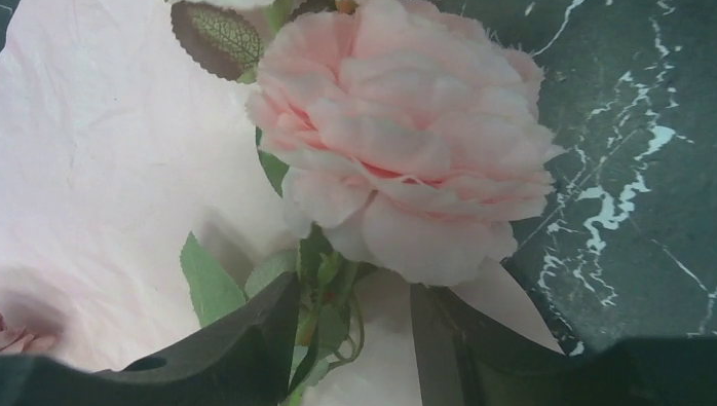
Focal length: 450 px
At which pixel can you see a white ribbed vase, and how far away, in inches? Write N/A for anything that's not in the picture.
N/A
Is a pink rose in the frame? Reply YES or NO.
YES
